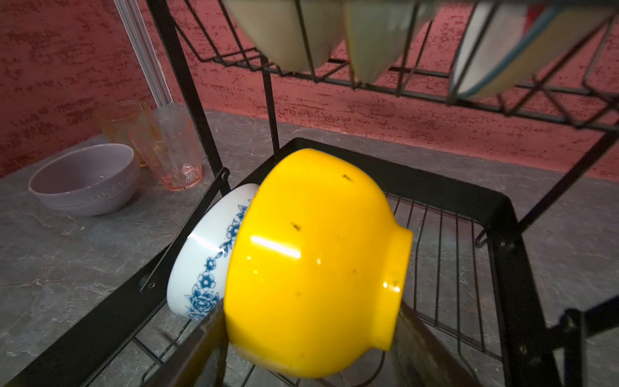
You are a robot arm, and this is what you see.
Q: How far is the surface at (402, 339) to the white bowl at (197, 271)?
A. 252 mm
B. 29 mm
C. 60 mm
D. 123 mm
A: D. 123 mm
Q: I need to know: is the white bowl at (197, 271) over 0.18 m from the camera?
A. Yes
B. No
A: B. No
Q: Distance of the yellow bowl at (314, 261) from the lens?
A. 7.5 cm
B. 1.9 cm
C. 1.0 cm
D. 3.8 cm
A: A. 7.5 cm
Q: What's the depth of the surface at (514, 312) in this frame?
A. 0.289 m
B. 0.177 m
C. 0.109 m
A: B. 0.177 m
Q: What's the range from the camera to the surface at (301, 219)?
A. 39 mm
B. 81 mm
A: B. 81 mm
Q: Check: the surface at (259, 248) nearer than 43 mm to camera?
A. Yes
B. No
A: B. No
